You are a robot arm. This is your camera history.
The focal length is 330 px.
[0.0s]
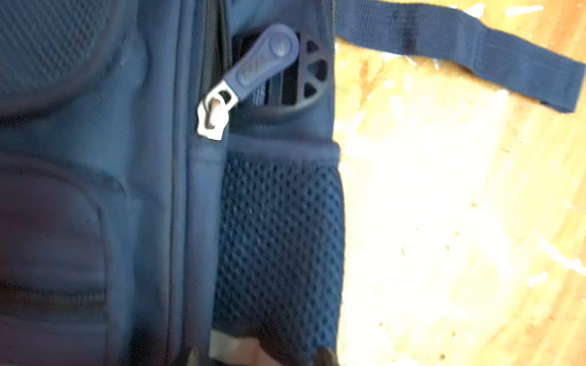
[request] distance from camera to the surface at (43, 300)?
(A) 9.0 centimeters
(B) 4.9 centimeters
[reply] A
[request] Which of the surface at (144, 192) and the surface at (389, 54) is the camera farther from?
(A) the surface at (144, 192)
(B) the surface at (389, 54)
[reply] B
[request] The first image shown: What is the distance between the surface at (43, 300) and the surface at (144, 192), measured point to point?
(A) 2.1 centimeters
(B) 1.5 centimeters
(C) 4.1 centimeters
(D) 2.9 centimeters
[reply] C
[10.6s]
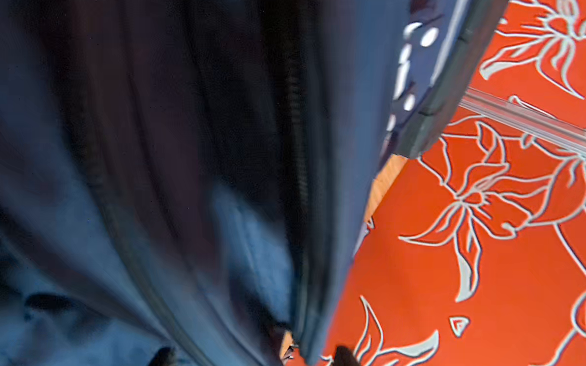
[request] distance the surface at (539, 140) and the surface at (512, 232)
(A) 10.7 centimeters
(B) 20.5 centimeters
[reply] B
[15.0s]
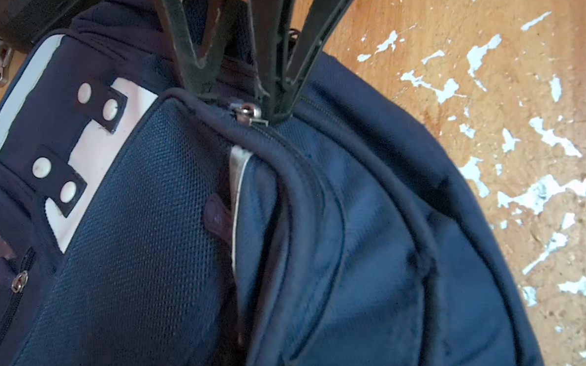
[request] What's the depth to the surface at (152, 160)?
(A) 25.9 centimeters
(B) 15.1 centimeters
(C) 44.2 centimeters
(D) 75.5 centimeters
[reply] B
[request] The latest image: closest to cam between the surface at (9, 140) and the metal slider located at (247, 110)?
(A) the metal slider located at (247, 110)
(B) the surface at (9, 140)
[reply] A
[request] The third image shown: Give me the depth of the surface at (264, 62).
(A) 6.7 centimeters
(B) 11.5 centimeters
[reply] B
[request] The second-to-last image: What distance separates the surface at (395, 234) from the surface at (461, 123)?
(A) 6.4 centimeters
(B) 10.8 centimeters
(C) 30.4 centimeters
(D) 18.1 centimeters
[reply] C
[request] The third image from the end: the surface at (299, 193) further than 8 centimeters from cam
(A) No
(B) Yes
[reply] B
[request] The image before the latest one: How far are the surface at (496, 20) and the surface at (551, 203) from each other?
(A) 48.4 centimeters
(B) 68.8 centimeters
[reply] A
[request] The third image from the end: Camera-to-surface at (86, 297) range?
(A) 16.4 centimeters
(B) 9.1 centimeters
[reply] B
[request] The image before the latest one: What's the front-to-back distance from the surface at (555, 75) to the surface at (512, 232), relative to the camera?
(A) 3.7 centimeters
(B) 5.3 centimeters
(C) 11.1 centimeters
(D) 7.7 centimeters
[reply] C
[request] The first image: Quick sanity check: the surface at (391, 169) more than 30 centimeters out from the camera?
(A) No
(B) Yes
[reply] A
